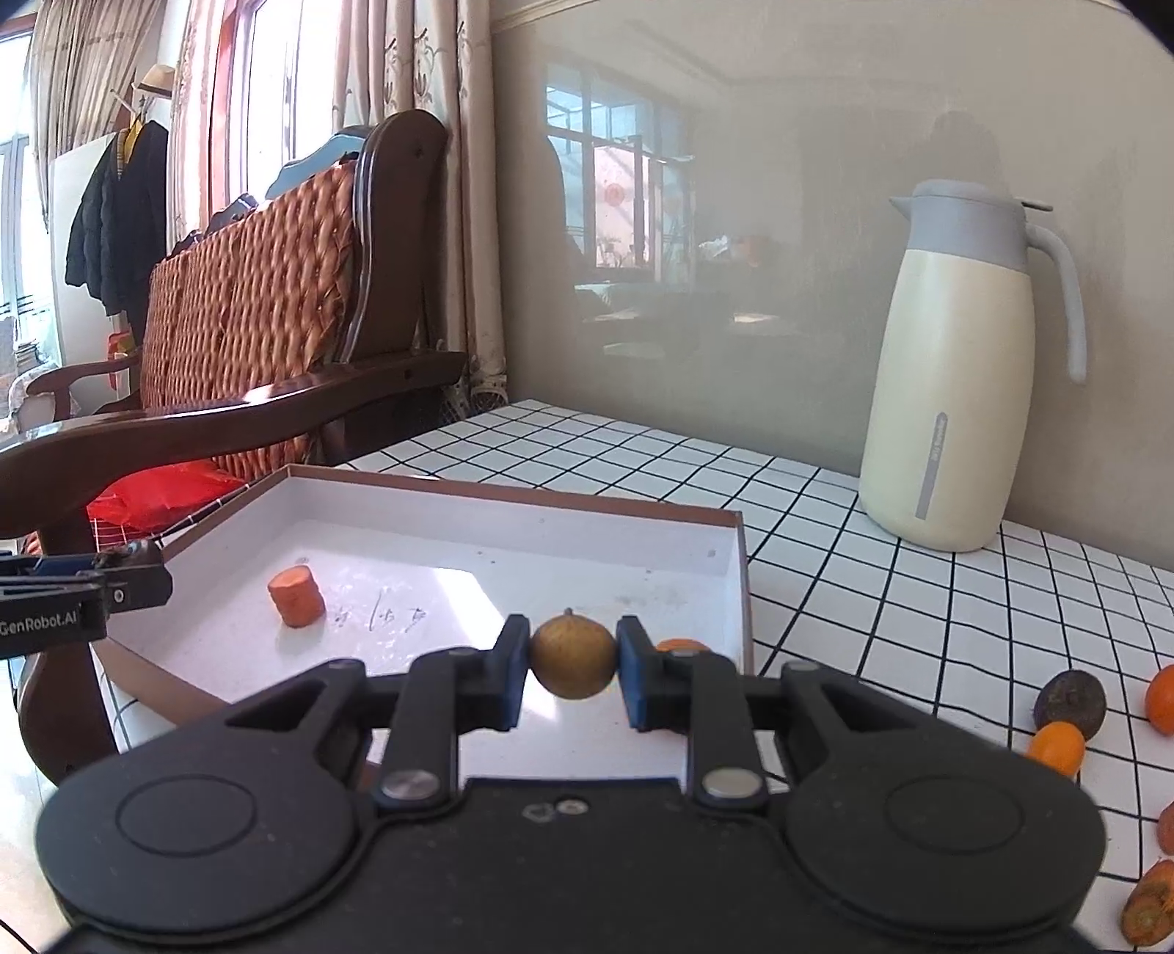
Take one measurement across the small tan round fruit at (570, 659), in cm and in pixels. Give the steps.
True size ≈ 2.1 cm
Opposite edges: (543, 687), (604, 626)
Size in pixels = √((604 − 543)² + (687 − 626)²) = 86 px
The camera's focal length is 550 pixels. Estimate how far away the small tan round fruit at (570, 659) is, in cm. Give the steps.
Depth = focal length × true size / size in pixels = 550 × 2.1 / 86 = 13.4 cm
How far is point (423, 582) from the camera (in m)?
0.326
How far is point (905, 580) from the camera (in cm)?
32.2
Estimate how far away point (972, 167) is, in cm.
32.0
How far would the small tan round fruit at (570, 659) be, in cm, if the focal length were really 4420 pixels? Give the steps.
Depth = focal length × true size / size in pixels = 4420 × 2.1 / 86 = 107.9 cm
